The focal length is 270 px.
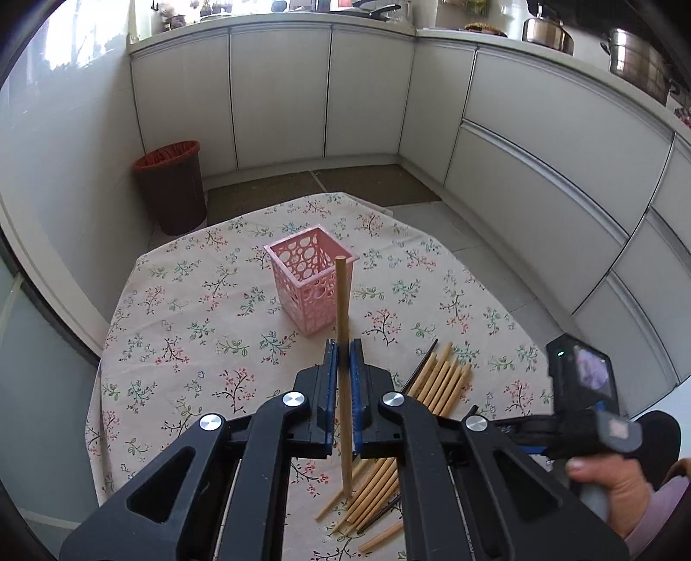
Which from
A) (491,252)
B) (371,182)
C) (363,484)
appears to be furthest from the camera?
(371,182)

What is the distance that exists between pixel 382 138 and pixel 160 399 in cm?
133.5

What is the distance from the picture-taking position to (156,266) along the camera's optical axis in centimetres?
38.1

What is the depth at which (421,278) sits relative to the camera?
16.14 inches

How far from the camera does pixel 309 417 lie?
0.07 m

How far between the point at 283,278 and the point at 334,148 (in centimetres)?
107.3

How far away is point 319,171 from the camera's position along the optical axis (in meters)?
1.21

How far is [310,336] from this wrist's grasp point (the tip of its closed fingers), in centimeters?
20.5

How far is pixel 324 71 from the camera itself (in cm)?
83.4

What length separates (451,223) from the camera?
1.01 m

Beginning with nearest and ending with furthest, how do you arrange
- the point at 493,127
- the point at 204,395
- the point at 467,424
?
the point at 467,424 < the point at 204,395 < the point at 493,127

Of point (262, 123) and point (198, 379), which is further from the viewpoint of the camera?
point (262, 123)

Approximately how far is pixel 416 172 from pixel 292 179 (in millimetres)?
615

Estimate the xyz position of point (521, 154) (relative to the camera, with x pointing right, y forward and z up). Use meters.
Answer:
(0.554, 0.632, 0.406)

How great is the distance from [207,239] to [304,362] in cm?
28.9

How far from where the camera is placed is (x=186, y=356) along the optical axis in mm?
289

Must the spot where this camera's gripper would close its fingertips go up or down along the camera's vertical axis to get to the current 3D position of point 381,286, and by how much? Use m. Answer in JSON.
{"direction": "up", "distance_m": 0.030}

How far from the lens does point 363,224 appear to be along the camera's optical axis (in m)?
0.49

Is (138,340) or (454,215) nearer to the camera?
(138,340)

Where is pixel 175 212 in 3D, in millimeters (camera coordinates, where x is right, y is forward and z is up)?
(-602, 784, 248)

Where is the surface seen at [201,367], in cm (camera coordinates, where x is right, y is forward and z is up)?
(-17.7, 28.2, -10.4)

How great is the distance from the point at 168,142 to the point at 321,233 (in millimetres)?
986

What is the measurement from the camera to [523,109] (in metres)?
0.55

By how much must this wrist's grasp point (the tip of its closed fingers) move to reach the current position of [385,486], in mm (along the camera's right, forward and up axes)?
(40, 78, -170)

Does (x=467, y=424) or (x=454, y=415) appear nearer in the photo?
(x=467, y=424)

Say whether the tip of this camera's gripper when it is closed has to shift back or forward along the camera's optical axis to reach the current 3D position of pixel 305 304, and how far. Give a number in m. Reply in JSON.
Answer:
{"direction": "forward", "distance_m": 0.148}

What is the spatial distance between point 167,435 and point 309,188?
3.454 feet
